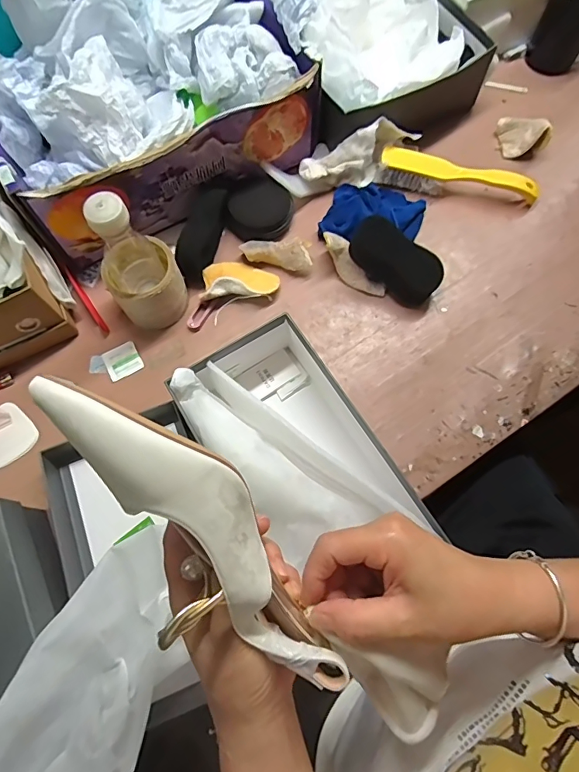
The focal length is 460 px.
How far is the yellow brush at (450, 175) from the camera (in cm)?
65.2
